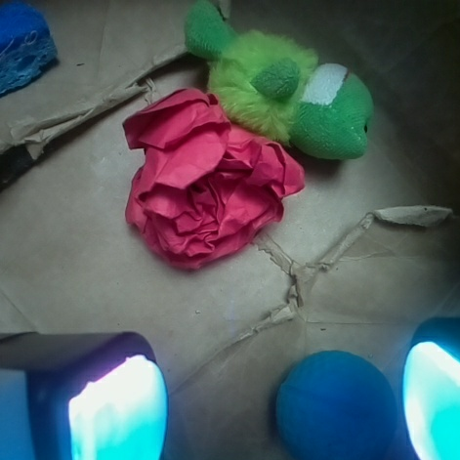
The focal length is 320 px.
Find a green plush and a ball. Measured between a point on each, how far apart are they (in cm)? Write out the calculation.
Green plush: at (291, 93), depth ≈ 10.5 cm
Ball: at (336, 410), depth ≈ 9.8 cm
Offset across the image ≈ 10.2 cm
Depth offset = 10.5 - 9.8 = 0.7 cm
Straight-line distance = sqrt(offset across the image^2 + depth offset^2) = sqrt(10.2^2 + 0.7^2) = 10.2 cm
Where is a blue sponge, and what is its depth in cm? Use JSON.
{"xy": [7, 50], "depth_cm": 10.4}
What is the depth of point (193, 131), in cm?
8.4
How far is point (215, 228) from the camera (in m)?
0.11
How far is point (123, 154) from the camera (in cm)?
12.5
